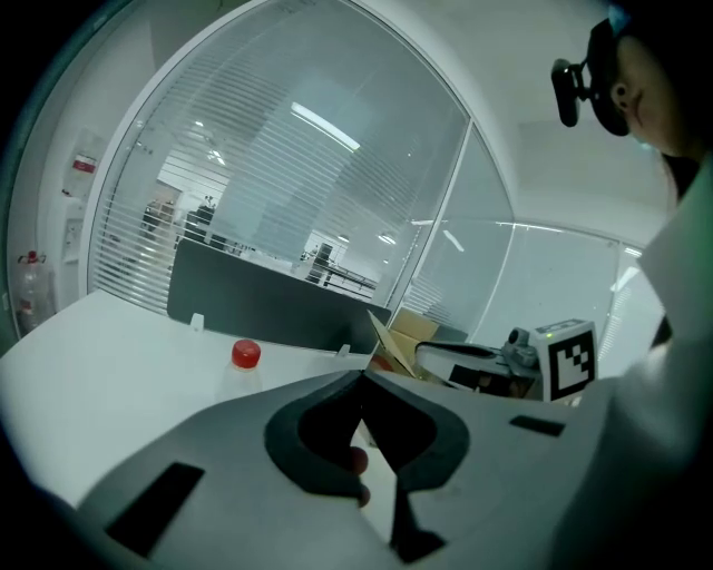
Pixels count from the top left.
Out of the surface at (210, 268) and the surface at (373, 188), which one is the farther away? The surface at (373, 188).
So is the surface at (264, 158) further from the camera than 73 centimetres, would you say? No.
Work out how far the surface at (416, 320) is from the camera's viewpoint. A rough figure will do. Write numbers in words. Fifty-eight centimetres.
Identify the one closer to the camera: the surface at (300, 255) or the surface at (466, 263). The surface at (300, 255).
